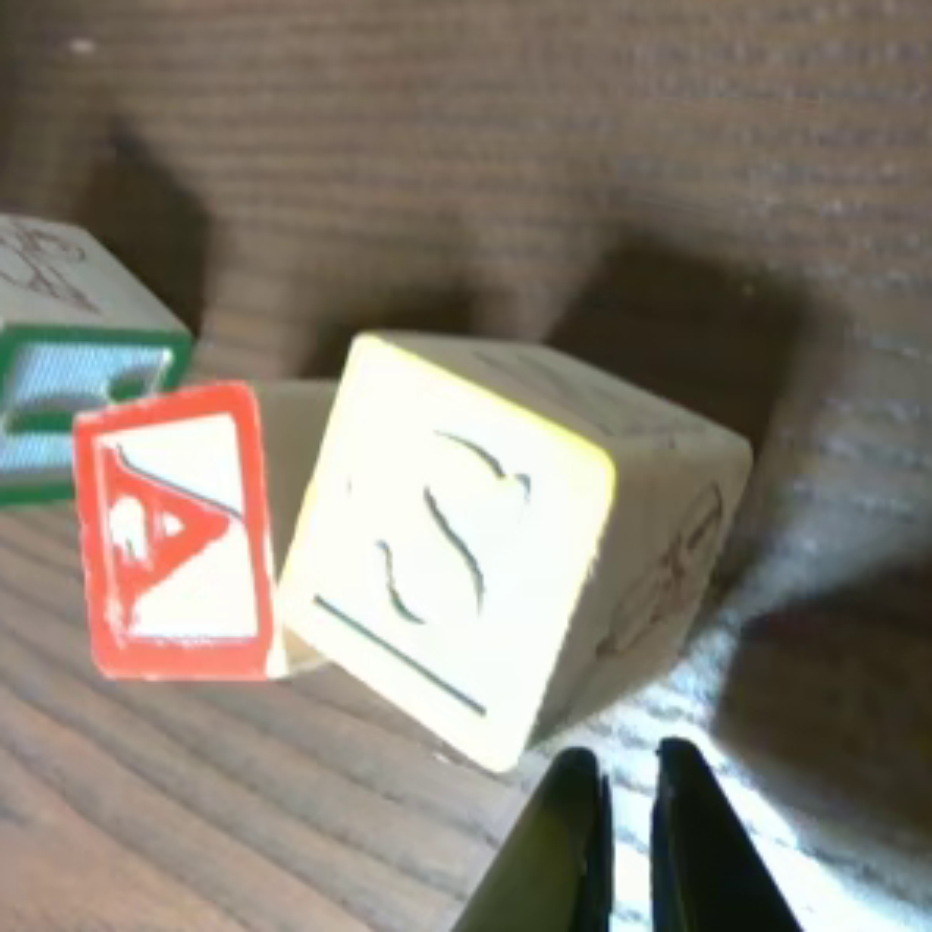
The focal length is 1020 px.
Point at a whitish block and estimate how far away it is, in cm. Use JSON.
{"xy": [196, 456], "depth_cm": 9.8}
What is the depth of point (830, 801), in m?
0.104
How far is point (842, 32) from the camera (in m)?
0.100
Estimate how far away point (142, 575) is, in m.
0.103
